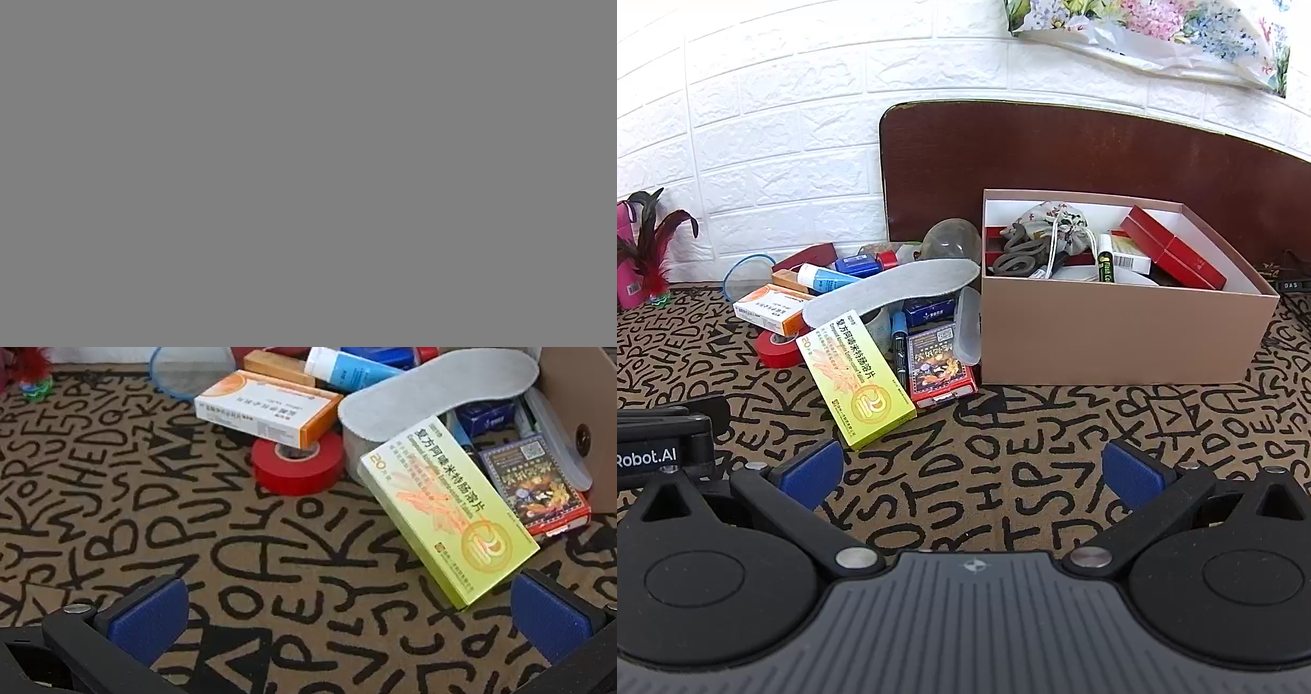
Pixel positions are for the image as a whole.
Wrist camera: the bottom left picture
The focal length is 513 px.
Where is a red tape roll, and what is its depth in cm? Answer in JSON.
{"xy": [297, 463], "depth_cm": 39.1}
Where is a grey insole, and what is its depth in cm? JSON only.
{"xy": [441, 391], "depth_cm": 41.8}
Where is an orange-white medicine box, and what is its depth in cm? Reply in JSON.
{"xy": [267, 408], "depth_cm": 41.8}
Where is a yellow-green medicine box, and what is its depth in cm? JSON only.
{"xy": [451, 514], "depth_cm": 32.3}
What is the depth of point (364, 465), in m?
0.335
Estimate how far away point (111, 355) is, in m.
0.580
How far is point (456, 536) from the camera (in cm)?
31.7
